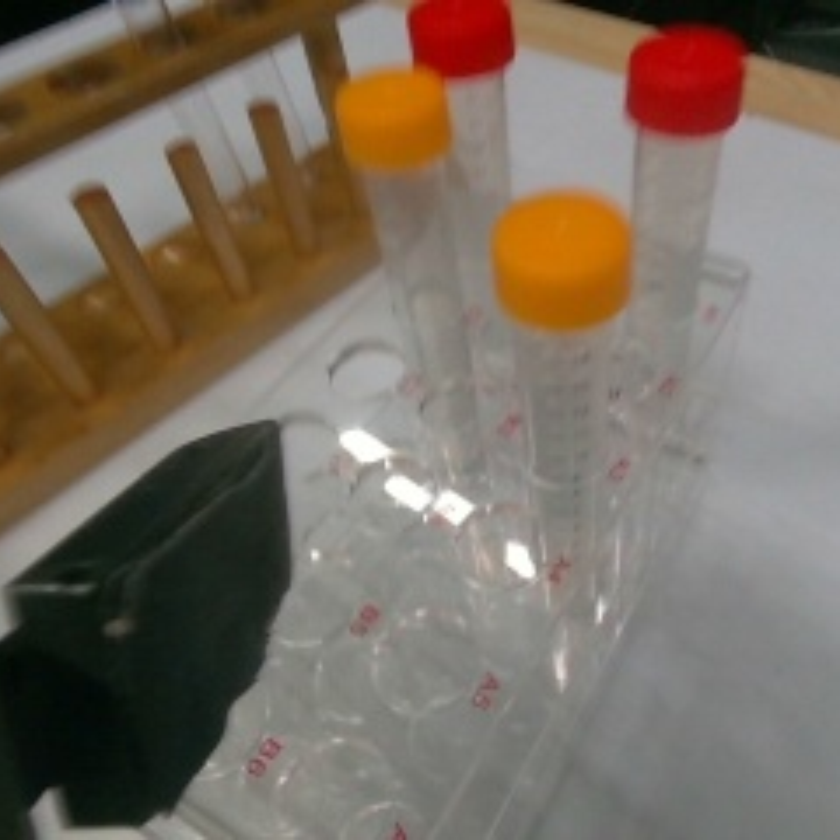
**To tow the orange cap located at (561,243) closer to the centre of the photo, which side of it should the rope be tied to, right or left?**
left

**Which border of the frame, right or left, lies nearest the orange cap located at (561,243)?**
right

